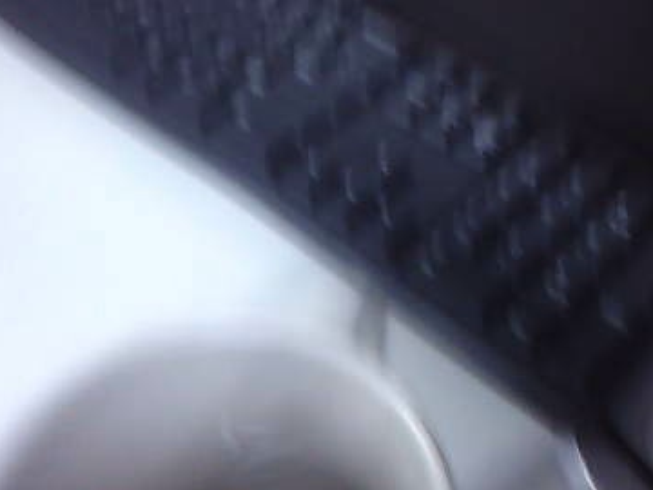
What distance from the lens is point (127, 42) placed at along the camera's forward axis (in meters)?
0.377

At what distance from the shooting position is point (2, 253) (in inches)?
13.33

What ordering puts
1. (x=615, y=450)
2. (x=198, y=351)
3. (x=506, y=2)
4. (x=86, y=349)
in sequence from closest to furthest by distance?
(x=198, y=351), (x=506, y=2), (x=615, y=450), (x=86, y=349)

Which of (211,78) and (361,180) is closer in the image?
(361,180)

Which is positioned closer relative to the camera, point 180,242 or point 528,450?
point 528,450

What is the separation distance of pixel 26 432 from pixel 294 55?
0.802 ft

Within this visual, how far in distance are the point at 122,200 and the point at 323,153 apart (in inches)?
3.54

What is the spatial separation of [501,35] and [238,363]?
13.2 centimetres

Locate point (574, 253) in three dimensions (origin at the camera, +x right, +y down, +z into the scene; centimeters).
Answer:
(8.6, 0.3, 28.2)

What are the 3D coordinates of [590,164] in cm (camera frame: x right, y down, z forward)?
(10.0, -3.1, 30.7)

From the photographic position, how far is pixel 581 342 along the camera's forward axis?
0.853ft

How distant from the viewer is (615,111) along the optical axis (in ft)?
0.718

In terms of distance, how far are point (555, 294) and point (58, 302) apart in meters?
0.184

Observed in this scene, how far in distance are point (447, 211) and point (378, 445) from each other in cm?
15.4

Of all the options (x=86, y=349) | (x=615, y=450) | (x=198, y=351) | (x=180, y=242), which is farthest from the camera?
(x=180, y=242)

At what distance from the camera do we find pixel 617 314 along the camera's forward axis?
0.264m

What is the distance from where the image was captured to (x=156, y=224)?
0.341 metres

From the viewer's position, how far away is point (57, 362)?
0.306 meters

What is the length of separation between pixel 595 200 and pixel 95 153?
0.214m

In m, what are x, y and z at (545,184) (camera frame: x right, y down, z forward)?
(0.081, -0.023, 0.302)

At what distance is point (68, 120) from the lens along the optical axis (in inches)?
15.09

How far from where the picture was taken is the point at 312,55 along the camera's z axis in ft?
1.186

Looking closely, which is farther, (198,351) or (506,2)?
(506,2)
